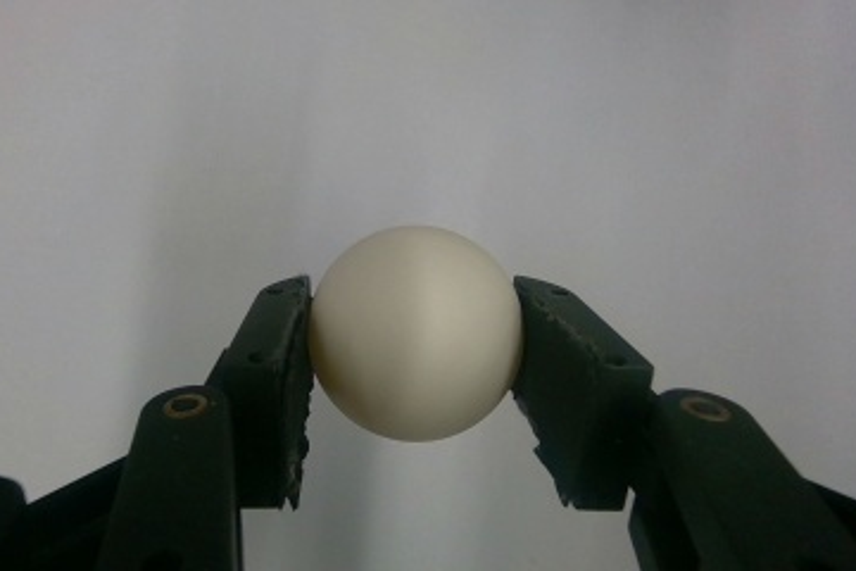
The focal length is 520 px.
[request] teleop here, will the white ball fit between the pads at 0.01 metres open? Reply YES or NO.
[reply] NO
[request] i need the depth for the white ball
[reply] 0.075 metres
